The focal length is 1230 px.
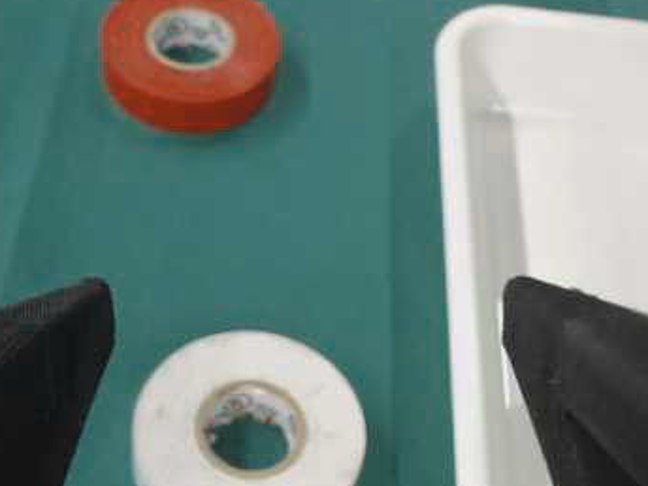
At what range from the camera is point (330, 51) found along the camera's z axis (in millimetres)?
538

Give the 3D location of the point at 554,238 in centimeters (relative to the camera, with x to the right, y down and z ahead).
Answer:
(9.2, -0.2, 48.8)

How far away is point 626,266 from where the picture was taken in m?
0.484

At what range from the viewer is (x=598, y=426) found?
12.2 cm

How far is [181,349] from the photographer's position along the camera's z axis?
419mm

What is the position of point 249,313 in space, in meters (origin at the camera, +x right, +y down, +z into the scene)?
(-0.027, 0.026, 0.448)

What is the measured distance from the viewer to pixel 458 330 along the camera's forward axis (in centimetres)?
40.6

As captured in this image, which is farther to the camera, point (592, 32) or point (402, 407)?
point (592, 32)

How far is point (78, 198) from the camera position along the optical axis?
0.470 metres

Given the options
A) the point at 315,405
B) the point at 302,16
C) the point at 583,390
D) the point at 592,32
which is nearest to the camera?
the point at 583,390

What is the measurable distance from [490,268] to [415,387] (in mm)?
62

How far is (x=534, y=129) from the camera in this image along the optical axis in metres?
0.524

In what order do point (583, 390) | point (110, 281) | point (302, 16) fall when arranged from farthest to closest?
point (302, 16) → point (110, 281) → point (583, 390)

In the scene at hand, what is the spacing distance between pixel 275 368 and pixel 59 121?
0.148m

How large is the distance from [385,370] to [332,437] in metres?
0.046

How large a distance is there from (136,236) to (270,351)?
7.7 cm

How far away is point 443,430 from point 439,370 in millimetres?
25

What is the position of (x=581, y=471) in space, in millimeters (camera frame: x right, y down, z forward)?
(27, 24, 130)

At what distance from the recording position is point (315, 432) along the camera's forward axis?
1.327 ft

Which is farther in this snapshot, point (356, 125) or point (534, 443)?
point (356, 125)

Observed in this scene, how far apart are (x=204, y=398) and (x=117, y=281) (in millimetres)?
66

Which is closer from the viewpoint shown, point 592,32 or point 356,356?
point 356,356

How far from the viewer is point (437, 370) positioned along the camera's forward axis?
1.457 feet
